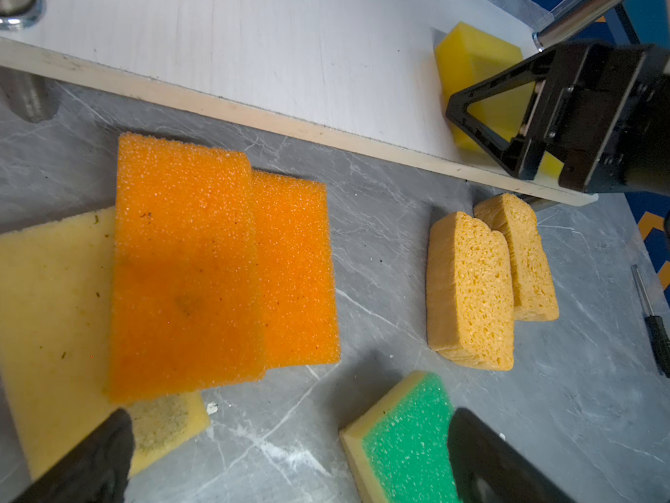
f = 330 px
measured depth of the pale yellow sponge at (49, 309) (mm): 130
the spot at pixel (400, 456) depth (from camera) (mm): 192
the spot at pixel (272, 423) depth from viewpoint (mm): 196
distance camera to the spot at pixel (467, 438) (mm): 93
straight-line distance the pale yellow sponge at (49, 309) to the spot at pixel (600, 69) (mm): 287
